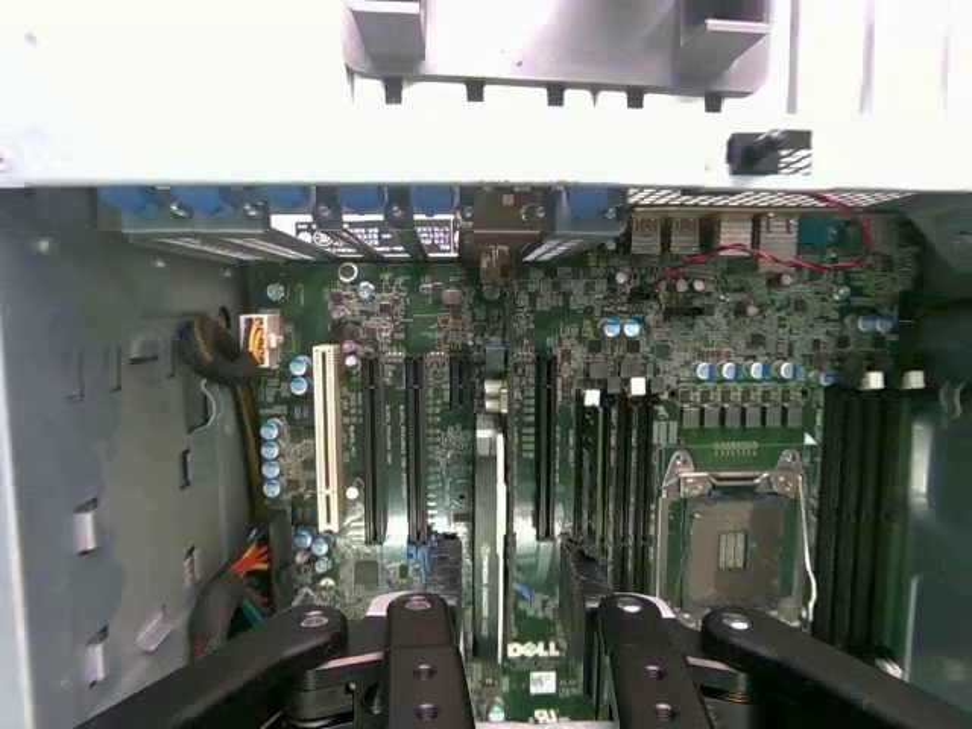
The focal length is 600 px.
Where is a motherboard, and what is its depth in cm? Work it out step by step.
Location: (535, 436)
Endpoints: (263, 490), (826, 448)
Size in the image = √((826 − 263)² + (490 − 448)²) = 565 px
Physical size ≈ 27.6 cm
Distance = focal length × physical size / size in the image = 600 × 27.6 / 565 = 29.3 cm
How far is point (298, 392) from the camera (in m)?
0.275
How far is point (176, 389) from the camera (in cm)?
21.8
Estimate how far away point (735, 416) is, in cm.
28.7
